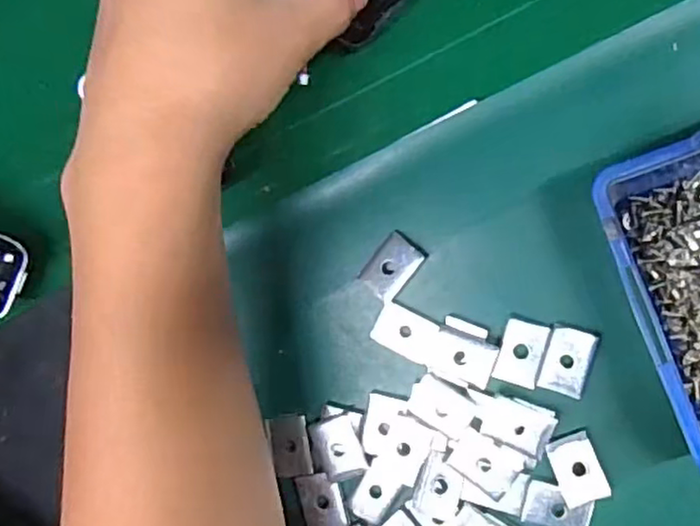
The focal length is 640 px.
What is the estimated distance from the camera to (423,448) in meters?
0.285

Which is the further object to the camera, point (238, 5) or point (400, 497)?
point (400, 497)

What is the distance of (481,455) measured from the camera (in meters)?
0.277

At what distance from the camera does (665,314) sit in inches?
9.00

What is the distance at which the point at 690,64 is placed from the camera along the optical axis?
258 mm

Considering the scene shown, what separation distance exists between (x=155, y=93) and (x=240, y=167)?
105 mm

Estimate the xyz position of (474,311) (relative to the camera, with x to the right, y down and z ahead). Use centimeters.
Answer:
(5.7, 2.2, 28.7)

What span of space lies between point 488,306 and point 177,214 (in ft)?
0.474

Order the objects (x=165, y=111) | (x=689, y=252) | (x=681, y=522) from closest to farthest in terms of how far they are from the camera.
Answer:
(x=165, y=111), (x=689, y=252), (x=681, y=522)

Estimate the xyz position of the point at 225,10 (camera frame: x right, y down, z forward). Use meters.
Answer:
(-0.042, -0.086, 0.224)

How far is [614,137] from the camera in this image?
27.0 centimetres

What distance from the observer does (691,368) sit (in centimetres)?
22.5

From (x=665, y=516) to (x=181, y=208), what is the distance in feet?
0.780

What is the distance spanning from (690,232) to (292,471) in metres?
0.203

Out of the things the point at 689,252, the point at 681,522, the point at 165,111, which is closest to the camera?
the point at 165,111

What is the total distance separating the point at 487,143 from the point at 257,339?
0.467 feet

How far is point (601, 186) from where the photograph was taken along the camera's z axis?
21.5 cm

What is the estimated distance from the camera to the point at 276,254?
0.311 metres

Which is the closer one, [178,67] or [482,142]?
[178,67]

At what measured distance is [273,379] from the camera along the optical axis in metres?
0.312

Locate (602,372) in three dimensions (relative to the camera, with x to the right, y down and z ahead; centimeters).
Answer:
(11.1, 4.8, 27.5)

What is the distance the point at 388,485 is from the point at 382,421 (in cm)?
3.0
